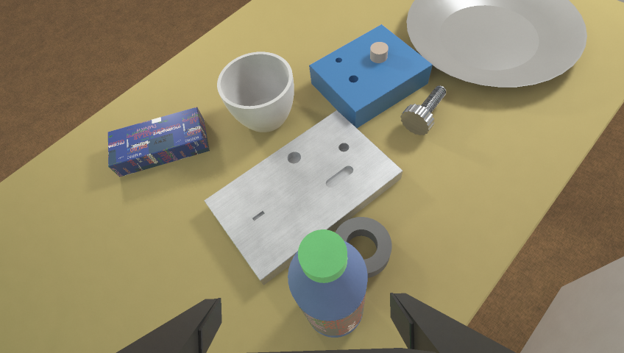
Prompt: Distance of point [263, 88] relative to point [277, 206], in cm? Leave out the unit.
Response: 17.7

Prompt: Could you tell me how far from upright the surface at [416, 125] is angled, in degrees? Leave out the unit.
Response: 0

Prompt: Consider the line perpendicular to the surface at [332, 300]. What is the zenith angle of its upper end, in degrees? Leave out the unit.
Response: 65

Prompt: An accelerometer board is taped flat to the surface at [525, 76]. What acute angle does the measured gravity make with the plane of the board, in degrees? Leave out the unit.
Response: 63

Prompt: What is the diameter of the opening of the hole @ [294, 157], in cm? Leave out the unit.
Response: 1.6

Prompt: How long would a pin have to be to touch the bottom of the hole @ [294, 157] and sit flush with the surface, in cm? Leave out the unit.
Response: 1.0

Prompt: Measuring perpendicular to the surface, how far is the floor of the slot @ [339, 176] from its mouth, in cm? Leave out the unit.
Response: 0.6

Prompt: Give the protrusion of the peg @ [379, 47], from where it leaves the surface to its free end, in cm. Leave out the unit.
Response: 1.5

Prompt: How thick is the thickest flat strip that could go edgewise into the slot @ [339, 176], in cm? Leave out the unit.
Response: 1.1

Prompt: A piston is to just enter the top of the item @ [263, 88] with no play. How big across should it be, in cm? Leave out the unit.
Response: 8.2

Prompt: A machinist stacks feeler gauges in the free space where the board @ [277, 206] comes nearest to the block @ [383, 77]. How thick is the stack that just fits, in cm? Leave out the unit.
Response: 0.7

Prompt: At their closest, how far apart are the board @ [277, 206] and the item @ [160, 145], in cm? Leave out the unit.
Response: 6.9

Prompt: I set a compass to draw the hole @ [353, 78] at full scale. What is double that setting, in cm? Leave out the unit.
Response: 1.2

